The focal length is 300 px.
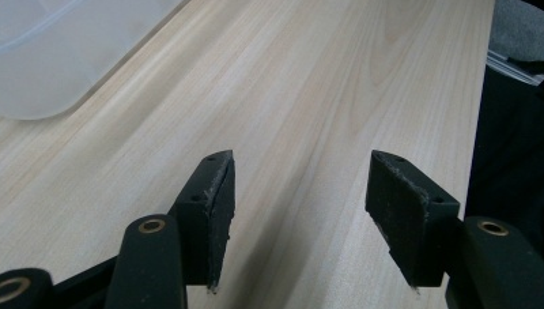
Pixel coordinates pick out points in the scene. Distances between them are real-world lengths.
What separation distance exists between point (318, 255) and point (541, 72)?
4.629ft

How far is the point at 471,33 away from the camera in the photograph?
0.22 m

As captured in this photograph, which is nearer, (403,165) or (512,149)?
(403,165)

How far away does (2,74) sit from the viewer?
0.10 metres

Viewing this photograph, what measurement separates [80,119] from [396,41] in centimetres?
19.6

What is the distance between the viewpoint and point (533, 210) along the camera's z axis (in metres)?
0.23

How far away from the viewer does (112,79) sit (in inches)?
5.99

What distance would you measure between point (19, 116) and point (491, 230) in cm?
17.0

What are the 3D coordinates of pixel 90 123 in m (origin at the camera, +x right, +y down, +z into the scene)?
(-0.087, -0.015, 0.140)

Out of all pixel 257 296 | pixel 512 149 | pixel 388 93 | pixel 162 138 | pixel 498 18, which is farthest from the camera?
pixel 498 18

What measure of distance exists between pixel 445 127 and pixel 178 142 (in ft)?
0.50

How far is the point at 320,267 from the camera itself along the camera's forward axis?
12.8cm

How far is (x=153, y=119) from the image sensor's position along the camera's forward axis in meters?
0.15

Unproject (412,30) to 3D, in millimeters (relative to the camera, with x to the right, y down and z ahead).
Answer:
(100, -88, 208)

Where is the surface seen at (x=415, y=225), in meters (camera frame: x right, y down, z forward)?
(0.035, 0.017, 0.072)

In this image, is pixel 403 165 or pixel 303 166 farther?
pixel 303 166

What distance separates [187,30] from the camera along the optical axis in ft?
0.57

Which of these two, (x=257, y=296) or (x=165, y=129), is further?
(x=165, y=129)

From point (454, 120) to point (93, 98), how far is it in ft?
0.67

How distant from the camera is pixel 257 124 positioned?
154 mm

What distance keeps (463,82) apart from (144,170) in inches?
7.94

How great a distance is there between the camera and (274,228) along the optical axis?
13.2cm

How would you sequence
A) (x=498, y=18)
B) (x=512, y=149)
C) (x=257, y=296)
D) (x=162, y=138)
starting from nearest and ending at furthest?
(x=257, y=296) < (x=162, y=138) < (x=512, y=149) < (x=498, y=18)
